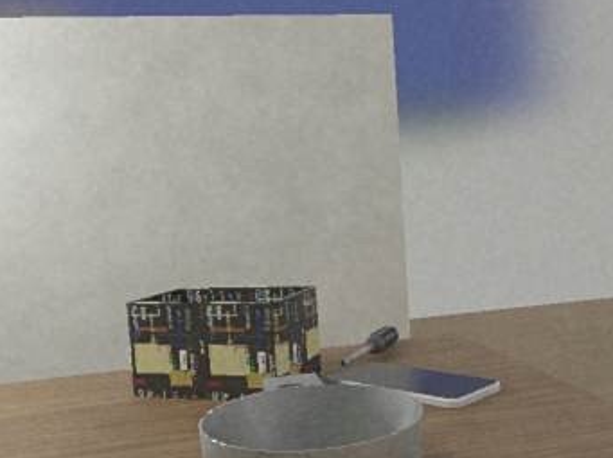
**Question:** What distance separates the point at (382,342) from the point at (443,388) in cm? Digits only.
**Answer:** 18.2

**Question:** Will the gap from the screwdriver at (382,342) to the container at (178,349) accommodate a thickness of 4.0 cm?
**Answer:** No.

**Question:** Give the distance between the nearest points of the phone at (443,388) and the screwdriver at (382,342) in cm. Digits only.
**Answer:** 1.0

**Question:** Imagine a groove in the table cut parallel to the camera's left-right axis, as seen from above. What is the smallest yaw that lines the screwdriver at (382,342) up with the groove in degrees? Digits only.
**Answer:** 65

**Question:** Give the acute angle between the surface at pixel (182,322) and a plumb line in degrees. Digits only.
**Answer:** 0

